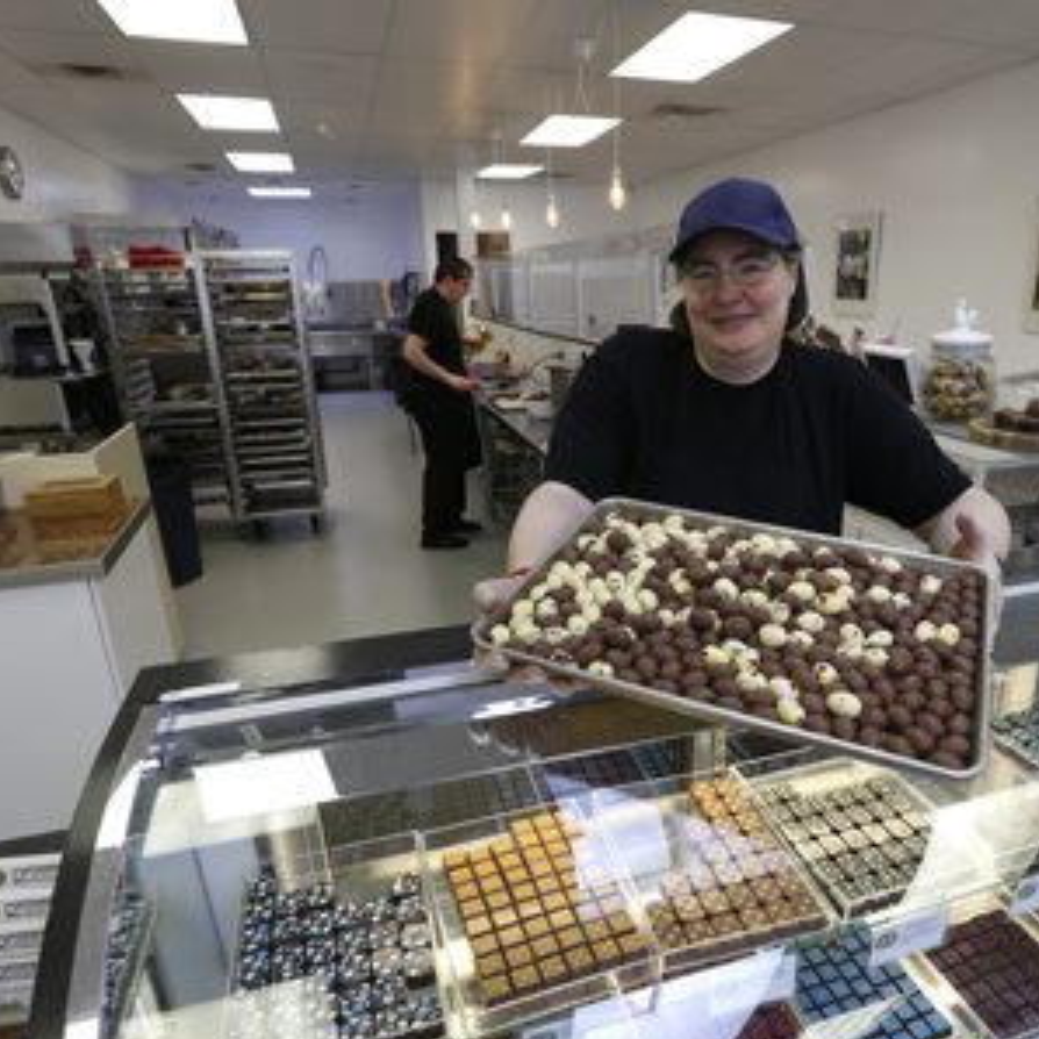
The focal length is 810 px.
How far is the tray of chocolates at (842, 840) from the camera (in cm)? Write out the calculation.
Endpoints: (793, 769), (897, 903)
True size ≈ 25.8 cm
Size in the image = √((897 − 793)² + (903 − 769)²) = 170 px
Distance = focal length × true size / size in the image = 810 × 25.8 / 170 = 122.9 cm
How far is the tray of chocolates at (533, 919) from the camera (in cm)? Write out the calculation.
Endpoints: (471, 993), (648, 936)
True size ≈ 25.0 cm
Size in the image = √((648 − 471)² + (993 − 936)²) = 186 px
Distance = focal length × true size / size in the image = 810 × 25.0 / 186 = 108.9 cm
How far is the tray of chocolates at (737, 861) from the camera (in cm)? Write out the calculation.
Endpoints: (646, 924), (807, 874)
True size ≈ 23.8 cm
Size in the image = √((807 − 646)² + (924 − 874)²) = 169 px
Distance = focal length × true size / size in the image = 810 × 23.8 / 169 = 114.1 cm
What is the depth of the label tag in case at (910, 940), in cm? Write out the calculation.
Endpoints: (870, 951), (949, 919)
True size ≈ 11.5 cm
Size in the image = √((949 − 870)² + (951 − 919)²) = 85 px
Distance = focal length × true size / size in the image = 810 × 11.5 / 85 = 109.6 cm
